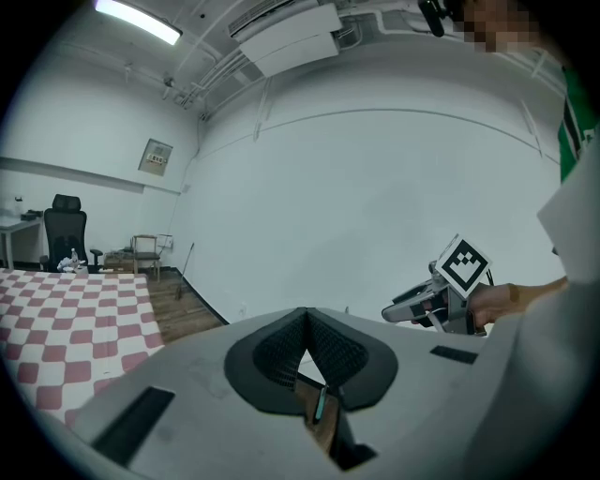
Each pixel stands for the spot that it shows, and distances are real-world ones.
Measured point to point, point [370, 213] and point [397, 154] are 422 mm apart.
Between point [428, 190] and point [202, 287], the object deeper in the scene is point [202, 287].
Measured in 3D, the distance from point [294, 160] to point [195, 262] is 1818 mm.
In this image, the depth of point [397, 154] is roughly 698 mm.
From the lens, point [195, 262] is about 1665 mm away.
